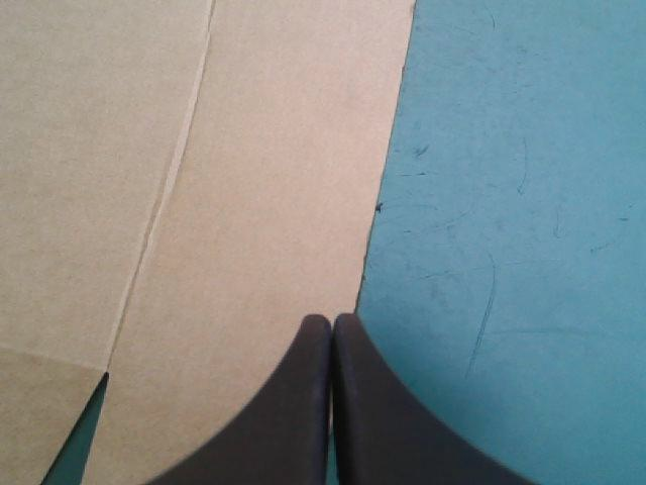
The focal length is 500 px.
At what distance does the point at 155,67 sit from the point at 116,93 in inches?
0.92

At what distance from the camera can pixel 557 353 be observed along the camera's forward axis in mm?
205

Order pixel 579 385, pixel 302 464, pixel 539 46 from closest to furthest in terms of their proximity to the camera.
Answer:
pixel 302 464, pixel 579 385, pixel 539 46

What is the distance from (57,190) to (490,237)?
0.662 feet

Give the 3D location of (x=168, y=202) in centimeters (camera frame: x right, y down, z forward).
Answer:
(-7.2, -0.8, 23.5)

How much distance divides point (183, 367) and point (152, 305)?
0.031 meters

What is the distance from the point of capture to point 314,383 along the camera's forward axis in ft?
0.285

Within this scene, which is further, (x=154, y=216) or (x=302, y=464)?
(x=154, y=216)

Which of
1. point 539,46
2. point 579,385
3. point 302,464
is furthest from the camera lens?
point 539,46

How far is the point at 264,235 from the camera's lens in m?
0.227

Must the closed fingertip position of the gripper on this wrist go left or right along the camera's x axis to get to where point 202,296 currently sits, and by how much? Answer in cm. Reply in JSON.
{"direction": "left", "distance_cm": 5.5}

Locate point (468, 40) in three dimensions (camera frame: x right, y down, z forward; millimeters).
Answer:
(70, -85, 240)

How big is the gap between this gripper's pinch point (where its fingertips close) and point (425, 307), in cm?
10.2

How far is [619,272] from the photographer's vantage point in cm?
21.0

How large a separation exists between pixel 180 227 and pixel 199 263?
19 millimetres

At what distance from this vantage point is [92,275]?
229 millimetres

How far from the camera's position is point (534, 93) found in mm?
231

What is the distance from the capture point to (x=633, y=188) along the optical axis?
21.7cm

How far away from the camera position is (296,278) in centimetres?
22.2

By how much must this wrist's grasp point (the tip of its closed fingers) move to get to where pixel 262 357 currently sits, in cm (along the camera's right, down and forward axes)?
(-2.7, 2.7, 9.3)

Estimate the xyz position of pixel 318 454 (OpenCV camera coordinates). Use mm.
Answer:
(0, 31, 66)

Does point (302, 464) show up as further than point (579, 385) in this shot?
No

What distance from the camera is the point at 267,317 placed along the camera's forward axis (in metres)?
0.219

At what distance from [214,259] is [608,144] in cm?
18.2

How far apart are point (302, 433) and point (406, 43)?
0.691 ft

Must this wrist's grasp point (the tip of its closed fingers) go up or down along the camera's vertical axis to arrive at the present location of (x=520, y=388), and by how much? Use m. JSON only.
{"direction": "down", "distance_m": 0.037}

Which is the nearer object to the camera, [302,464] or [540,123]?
[302,464]
